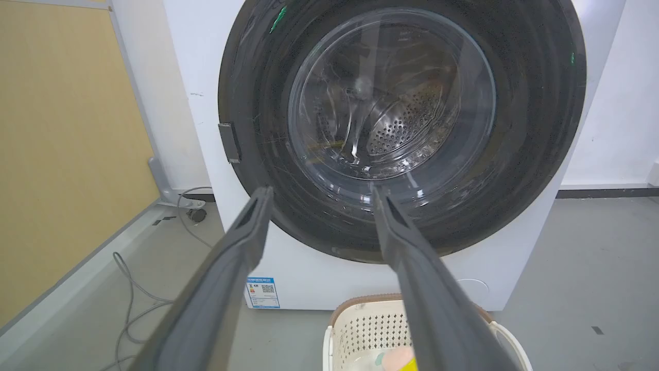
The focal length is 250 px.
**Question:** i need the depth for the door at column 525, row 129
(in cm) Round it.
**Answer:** ~33 cm

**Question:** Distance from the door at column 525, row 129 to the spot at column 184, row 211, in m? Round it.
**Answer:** ~1.17 m

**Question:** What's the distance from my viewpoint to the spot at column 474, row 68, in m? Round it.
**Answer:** ~0.35 m

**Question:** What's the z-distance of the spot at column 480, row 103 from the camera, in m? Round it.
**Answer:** ~0.37 m

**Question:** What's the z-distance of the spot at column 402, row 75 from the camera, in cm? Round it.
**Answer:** ~38 cm

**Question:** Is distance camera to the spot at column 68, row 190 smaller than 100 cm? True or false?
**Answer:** True

